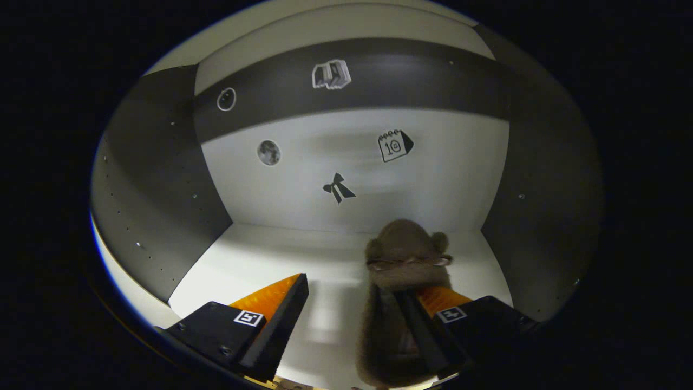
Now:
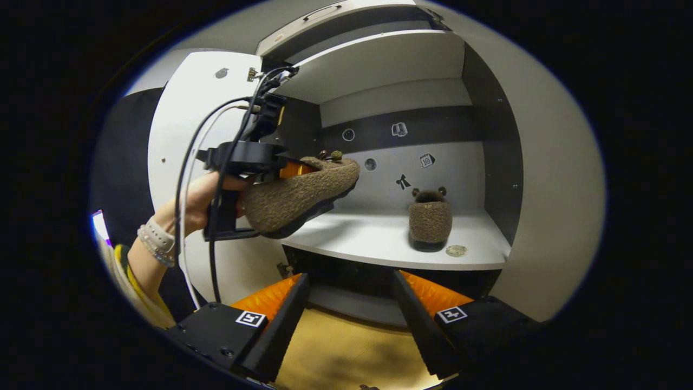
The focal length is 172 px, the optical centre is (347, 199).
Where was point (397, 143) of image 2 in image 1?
[325, 106]
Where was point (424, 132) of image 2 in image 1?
[391, 83]
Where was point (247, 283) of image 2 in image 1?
out of view
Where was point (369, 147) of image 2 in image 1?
[264, 117]
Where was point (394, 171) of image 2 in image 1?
[318, 166]
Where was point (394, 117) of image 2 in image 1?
[322, 52]
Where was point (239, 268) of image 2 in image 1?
out of view
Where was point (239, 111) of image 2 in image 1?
out of view
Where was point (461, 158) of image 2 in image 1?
[467, 147]
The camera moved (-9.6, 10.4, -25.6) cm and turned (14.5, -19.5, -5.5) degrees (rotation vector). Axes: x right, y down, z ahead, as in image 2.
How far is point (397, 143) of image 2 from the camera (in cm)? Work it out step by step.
Same point in image 1: (325, 106)
Lens distortion: too large to triangulate
Depth ≈ 45.5 cm
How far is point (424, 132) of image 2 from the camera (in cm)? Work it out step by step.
Same point in image 1: (391, 83)
Lens distortion: too large to triangulate
Depth ≈ 40.8 cm
